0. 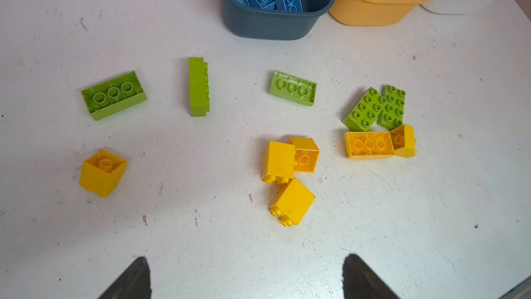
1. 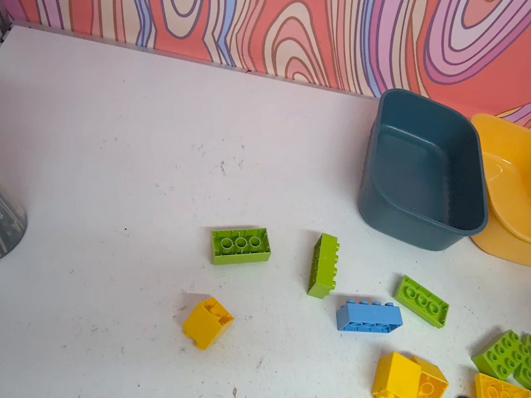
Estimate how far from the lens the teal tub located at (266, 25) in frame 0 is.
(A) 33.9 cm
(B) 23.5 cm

(A) 33.9 cm

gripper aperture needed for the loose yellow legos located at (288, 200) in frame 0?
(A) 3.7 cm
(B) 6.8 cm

(A) 3.7 cm

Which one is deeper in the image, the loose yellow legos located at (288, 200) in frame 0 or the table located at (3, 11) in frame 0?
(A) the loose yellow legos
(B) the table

(B) the table

